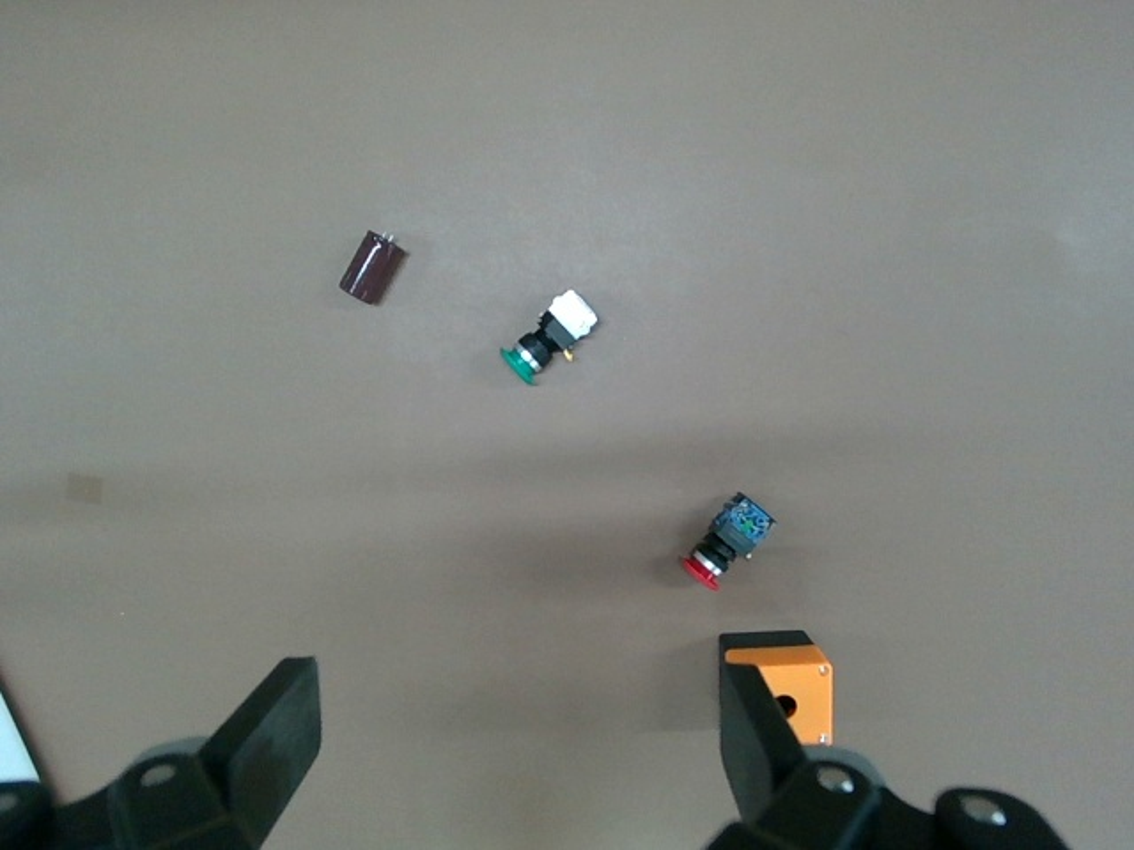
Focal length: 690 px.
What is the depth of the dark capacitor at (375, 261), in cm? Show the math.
Physical span ≈ 5.4 cm
Opposite edges: (357, 296), (390, 235)
Apparent span = √((390 − 357)² + (296 − 235)²) = 69 px
Distance from the camera = focal length × physical span ÷ apparent span = 690 × 5.4 ÷ 69 = 54.0 cm
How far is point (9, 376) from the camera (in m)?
0.57
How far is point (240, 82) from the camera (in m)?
0.54
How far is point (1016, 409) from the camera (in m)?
0.56
